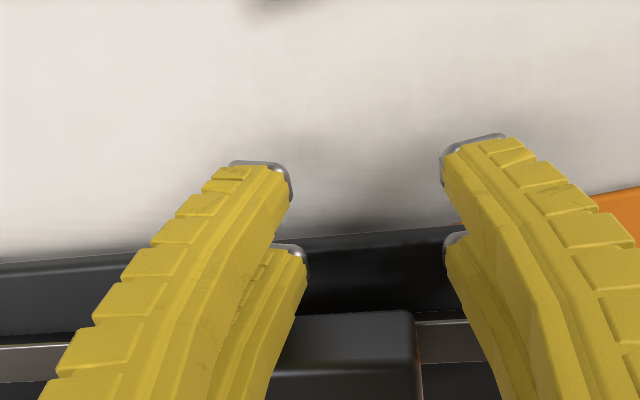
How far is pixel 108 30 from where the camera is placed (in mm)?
155

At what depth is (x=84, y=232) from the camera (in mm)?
191

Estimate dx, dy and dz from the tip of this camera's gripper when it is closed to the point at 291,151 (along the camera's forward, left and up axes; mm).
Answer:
(22, 24, 24)

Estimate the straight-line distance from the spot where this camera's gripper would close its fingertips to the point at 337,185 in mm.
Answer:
30

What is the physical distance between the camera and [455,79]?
15.2cm

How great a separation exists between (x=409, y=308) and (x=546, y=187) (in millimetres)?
83

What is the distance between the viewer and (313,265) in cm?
17.2

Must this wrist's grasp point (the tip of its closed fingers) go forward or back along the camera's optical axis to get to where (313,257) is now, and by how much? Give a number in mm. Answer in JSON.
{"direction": "forward", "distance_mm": 25}

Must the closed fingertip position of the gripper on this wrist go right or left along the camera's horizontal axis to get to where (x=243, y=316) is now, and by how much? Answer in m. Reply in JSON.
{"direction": "left", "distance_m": 0.035}

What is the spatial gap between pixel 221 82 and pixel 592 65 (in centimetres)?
11.4

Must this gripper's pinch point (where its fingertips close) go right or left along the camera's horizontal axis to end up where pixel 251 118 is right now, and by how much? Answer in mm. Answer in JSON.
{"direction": "left", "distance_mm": 37}

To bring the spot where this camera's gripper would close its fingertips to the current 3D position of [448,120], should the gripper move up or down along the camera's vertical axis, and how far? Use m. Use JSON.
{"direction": "up", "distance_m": 0.033}

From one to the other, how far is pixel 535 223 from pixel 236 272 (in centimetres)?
6.4

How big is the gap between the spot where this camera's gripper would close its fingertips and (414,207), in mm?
34

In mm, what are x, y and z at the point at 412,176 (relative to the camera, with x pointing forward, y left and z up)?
(168, -32, 8)

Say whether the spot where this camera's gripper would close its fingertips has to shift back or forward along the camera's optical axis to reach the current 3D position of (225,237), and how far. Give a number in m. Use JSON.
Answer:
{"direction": "back", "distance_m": 0.034}

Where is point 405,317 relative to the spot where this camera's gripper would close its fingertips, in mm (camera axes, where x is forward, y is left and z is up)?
(10, -12, -30)

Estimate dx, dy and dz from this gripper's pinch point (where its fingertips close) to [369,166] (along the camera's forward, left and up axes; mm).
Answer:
(22, -2, 18)

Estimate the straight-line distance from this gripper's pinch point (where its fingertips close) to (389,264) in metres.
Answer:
0.03

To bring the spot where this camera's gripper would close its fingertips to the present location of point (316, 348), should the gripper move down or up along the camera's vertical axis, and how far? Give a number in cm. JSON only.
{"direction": "down", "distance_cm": 3.8}
